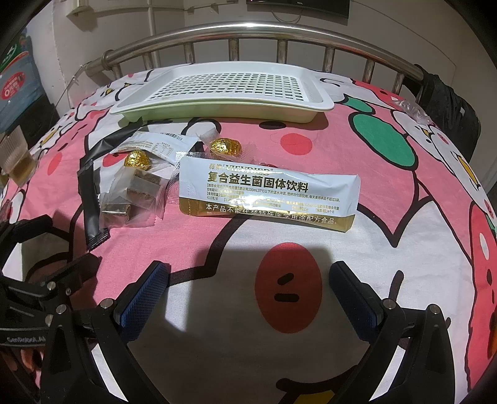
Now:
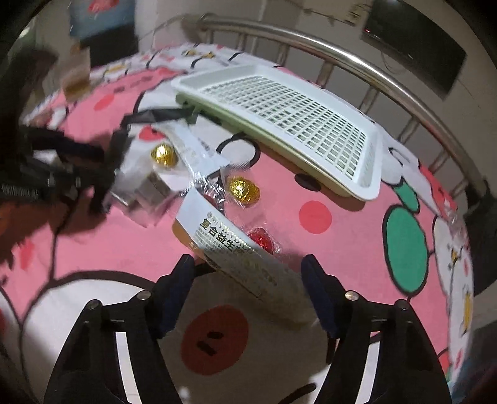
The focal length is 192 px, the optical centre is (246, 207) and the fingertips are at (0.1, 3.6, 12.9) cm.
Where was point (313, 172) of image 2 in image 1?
[272, 111]
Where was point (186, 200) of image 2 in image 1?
[181, 172]
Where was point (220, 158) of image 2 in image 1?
[189, 138]
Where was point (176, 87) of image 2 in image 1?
[115, 111]
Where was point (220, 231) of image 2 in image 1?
[230, 173]
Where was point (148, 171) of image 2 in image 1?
[130, 171]
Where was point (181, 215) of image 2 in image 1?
[184, 188]
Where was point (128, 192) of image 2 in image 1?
[120, 202]
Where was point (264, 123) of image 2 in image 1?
[211, 94]
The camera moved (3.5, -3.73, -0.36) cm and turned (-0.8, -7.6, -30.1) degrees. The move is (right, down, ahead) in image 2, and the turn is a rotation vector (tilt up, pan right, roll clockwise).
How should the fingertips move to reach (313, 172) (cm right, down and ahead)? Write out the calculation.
In image 1: (272, 111)
Lens distortion: too large to triangulate
Estimated depth ≈ 19.7 cm
Right of the camera ≈ 7.3 cm
Down from the camera ≈ -3.9 cm
Offset = (right, down, depth) − fingertips = (7.3, -3.9, 19.7) − (0.1, 3.6, 12.9) = (7.2, -7.5, 6.8) cm
Between the fingers? no
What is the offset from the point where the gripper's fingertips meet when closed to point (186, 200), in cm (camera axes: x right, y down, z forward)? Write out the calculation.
In image 1: (181, 172)
Lens distortion: small
With the camera's turn undone = (181, 172) rotated by (0.8, 7.6, 30.1) degrees = (233, 150)
Disparity in y = 150 − 200 = -50 px
Pixels from centre = 150 − 207 = -57 px
Depth = (focal length × move down − pixels from centre × move ahead) ÷ disparity = (192 × (-3.73) − (-57) × (-0.36)) ÷ (-50) = (-716.16 − 20.52) ÷ (-50) = -736.68 ÷ (-50) = 14.7 cm
Right of the camera ≈ -4.8 cm
Down from the camera ≈ -0.6 cm
Offset = (right, down, depth) − fingertips = (-4.8, -0.6, 14.7) − (0.1, 3.6, 12.9) = (-4.9, -4.2, 1.8) cm
Between the fingers? no
